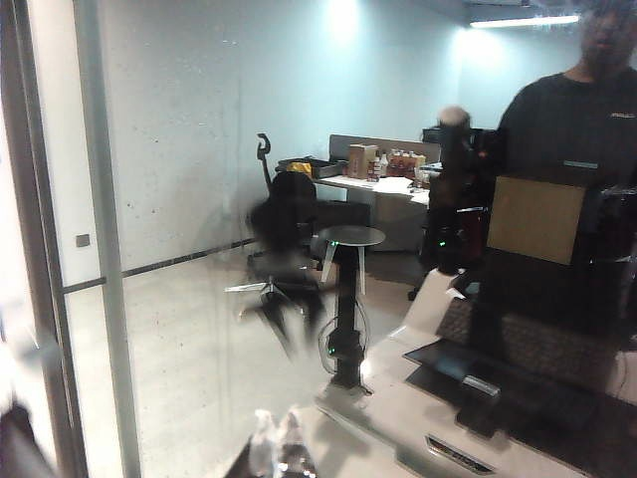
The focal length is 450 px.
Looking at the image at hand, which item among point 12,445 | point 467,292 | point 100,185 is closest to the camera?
point 12,445

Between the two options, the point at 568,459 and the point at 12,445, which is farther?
the point at 568,459

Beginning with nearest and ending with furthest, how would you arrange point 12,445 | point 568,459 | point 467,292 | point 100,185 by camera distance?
point 12,445 < point 100,185 < point 568,459 < point 467,292

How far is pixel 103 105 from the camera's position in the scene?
2.064 ft

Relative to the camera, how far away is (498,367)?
1.144 m

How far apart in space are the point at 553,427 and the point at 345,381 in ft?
1.548

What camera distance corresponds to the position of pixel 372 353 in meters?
1.265

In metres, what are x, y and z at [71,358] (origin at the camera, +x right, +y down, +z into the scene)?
(-0.398, 0.189, 0.715)

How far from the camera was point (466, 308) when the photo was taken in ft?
4.432

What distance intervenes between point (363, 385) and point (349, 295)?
0.237m

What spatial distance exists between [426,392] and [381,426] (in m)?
0.168

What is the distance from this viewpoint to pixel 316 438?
0.991 meters

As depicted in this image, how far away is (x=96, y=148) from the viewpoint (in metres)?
0.642

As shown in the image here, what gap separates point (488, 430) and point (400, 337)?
0.401 m

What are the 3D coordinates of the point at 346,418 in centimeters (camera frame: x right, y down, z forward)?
(5.2, 41.3, 103.6)

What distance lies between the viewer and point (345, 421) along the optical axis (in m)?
1.036

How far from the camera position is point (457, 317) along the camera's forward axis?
1.336 m

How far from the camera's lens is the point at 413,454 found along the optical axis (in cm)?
93.0

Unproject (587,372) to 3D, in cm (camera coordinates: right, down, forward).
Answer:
(64.7, 33.2, 111.7)

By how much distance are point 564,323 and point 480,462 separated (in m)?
0.520

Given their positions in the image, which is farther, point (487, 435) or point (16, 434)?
point (487, 435)

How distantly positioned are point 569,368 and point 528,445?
27.6 centimetres
